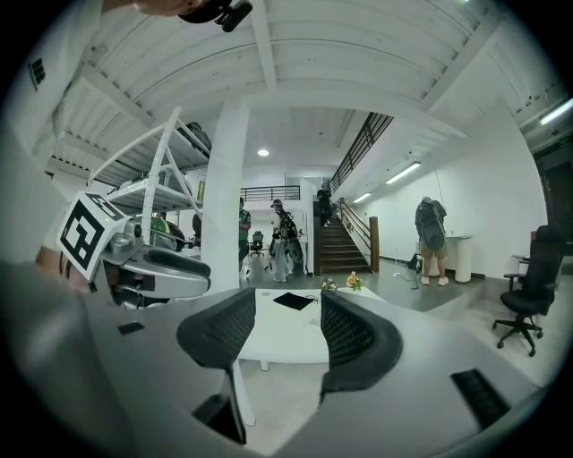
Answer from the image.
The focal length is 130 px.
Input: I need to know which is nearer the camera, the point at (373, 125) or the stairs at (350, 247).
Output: point at (373, 125)
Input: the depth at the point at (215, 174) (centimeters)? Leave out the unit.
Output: 101
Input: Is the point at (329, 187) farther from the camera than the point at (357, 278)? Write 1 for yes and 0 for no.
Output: 1
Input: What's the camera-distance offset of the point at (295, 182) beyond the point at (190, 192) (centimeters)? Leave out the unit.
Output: 562
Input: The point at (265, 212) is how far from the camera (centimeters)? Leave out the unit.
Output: 644
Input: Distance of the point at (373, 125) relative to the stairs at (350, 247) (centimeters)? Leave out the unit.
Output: 316
